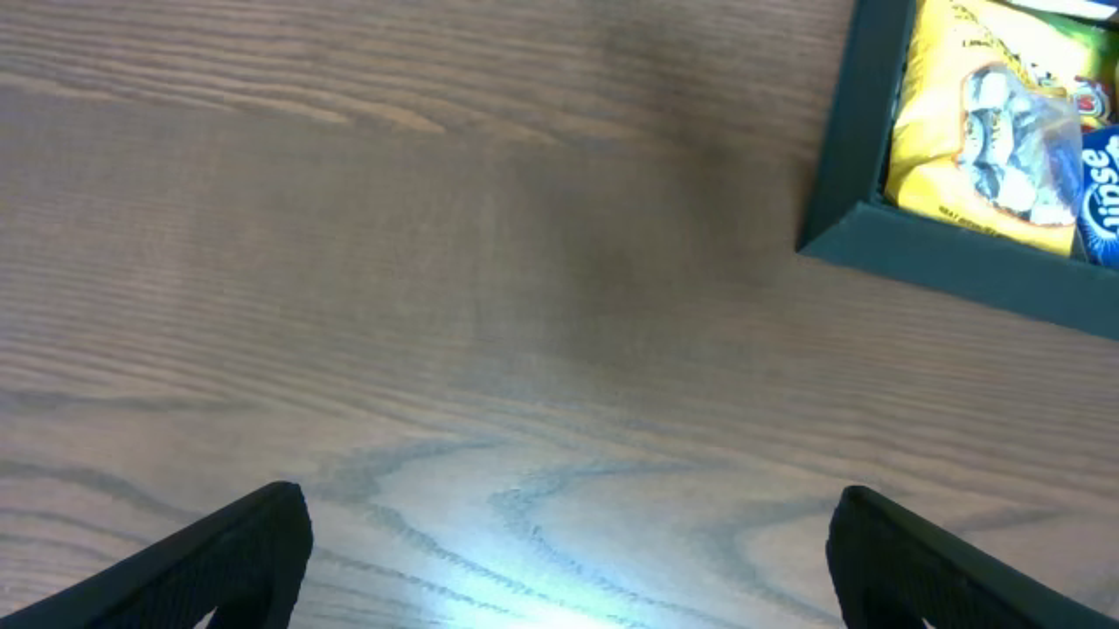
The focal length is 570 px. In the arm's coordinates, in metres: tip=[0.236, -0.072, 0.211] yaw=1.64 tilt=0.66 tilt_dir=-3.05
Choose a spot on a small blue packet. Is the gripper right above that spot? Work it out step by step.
Small blue packet: at (1093, 208)
Spot straight below the gripper: (567, 459)
Error right in the picture: about 0.252 m
Error up in the picture: about 0.122 m
Picture right, in the arm's axes = (cos(yaw), sin(yaw)) = (cos(1.64), sin(1.64)) = (-0.069, 0.998)
Picture up, in the arm's axes = (-sin(yaw), cos(yaw)) = (-0.998, -0.069)
Move = error right * picture right + error up * picture up = 0.252 * (-0.069, 0.998) + 0.122 * (-0.998, -0.069) = (-0.139, 0.243) m
New position = tip + move = (0.236, -0.072) + (-0.139, 0.243) = (0.097, 0.171) m
Length of the move = sqrt((-0.139)^2 + 0.243^2) = 0.280 m
Lined up (within 0.02 m)? 0.280 >= 0.02, so no
